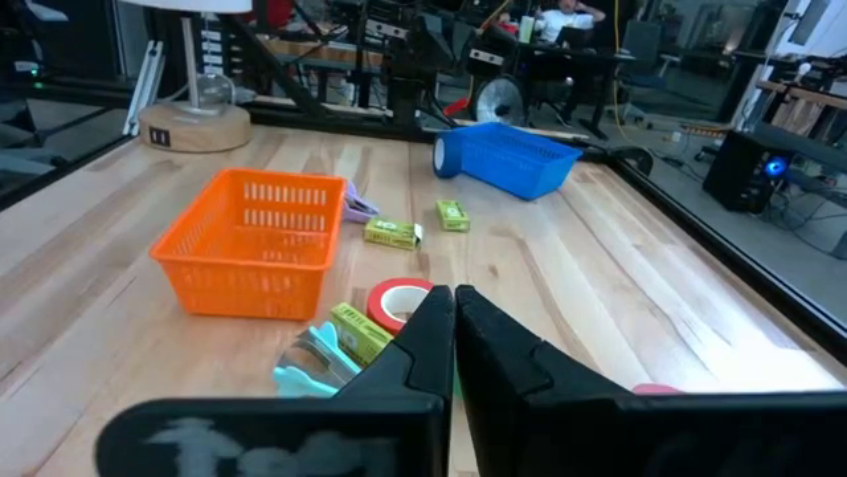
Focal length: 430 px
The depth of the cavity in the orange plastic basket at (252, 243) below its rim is 2.0 inches.
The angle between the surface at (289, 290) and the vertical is 10°.
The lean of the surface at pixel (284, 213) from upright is 13°.
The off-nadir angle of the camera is 60°.
